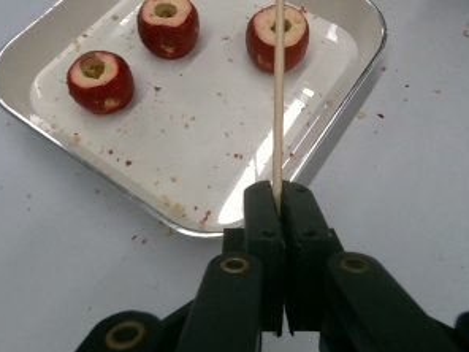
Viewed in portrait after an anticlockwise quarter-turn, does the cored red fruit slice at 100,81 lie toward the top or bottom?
bottom
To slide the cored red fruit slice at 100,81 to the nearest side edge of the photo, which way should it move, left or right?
left
